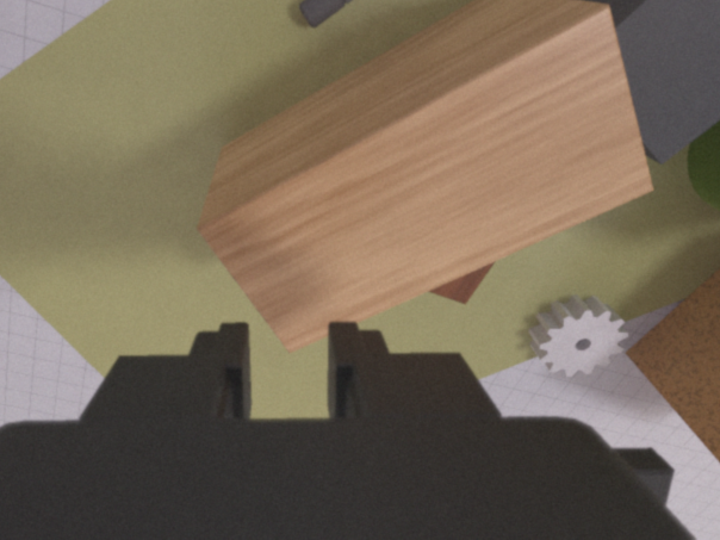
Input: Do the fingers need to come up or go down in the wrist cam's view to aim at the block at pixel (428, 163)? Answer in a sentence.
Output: Camera frame says up.
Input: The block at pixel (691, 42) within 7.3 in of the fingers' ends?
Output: Yes
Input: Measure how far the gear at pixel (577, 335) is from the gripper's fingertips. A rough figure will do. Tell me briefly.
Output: approx 7 in
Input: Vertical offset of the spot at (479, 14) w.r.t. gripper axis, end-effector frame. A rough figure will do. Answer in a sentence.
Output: I'd say 3 in up.
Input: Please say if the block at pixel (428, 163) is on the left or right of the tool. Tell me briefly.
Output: Right, no doubt.
